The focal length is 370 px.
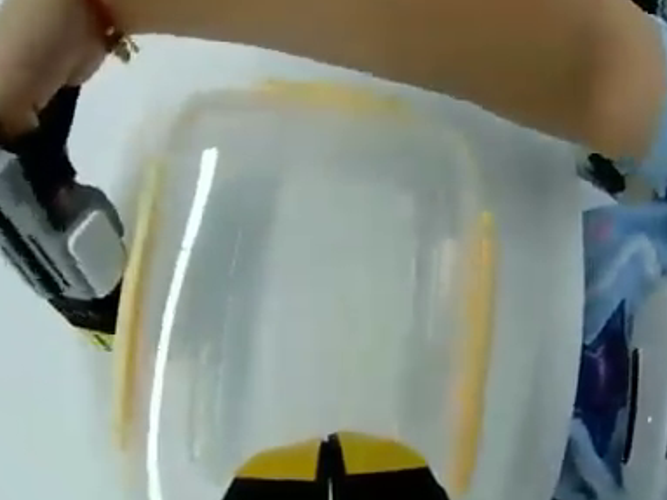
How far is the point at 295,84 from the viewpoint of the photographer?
0.25m

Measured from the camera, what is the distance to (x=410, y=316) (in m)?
0.22

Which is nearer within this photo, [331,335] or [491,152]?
[331,335]

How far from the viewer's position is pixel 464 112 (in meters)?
0.25

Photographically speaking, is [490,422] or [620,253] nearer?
[490,422]

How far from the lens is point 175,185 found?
0.23 m

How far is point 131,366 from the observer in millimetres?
199

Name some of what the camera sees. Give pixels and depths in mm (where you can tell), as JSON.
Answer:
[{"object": "clear lid", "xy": [314, 281]}, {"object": "yellow latches", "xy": [472, 317], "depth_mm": 223}]

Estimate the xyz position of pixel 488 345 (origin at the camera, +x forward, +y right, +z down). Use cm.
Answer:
(22.0, 10.2, 6.2)

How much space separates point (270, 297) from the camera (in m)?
0.22

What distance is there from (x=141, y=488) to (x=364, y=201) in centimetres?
24.4

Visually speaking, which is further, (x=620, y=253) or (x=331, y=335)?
(x=620, y=253)

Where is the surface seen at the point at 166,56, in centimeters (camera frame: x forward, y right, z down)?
(24.8, -13.4, -15.9)

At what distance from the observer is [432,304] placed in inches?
8.76

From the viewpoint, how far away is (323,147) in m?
0.24

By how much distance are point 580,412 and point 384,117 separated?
0.983ft

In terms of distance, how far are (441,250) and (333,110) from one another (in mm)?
120

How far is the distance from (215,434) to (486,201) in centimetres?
23.6
